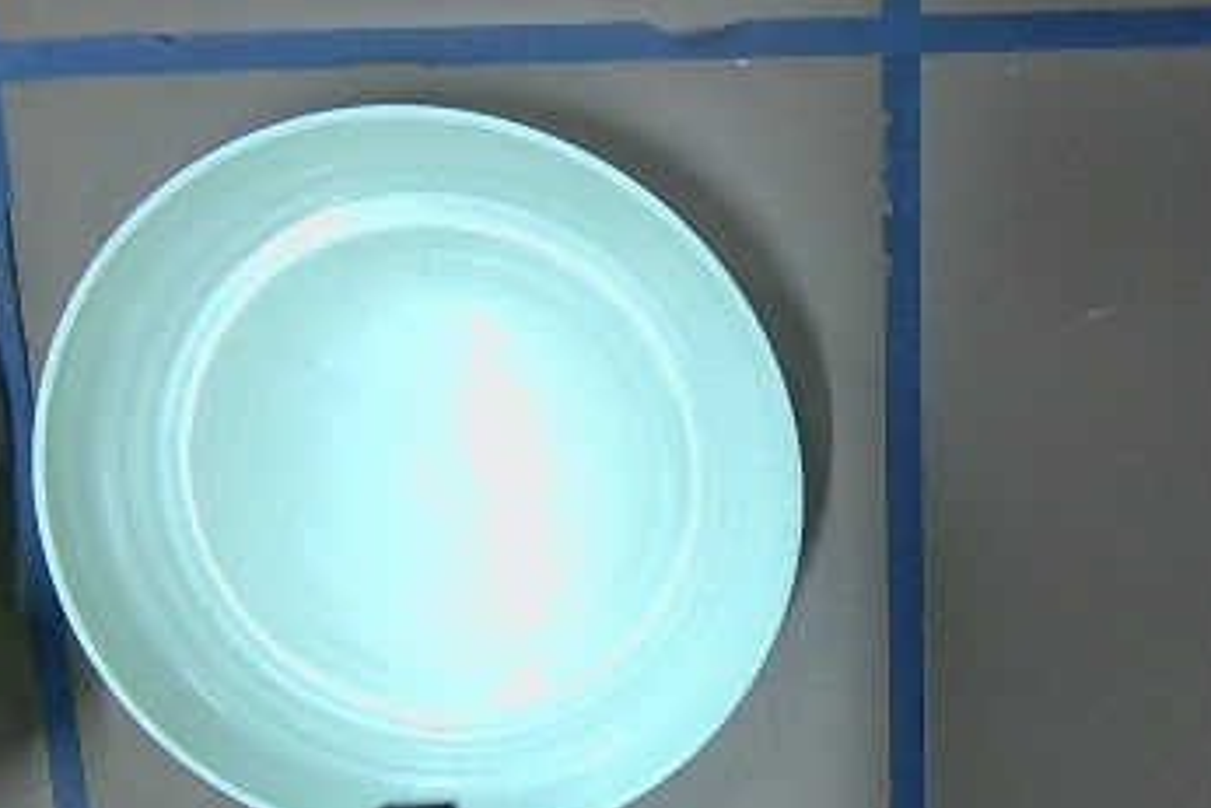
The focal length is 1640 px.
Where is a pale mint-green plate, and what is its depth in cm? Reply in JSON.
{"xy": [414, 452], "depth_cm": 43.5}
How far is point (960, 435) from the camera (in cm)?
44.0
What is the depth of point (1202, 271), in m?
0.429
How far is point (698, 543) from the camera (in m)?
0.434
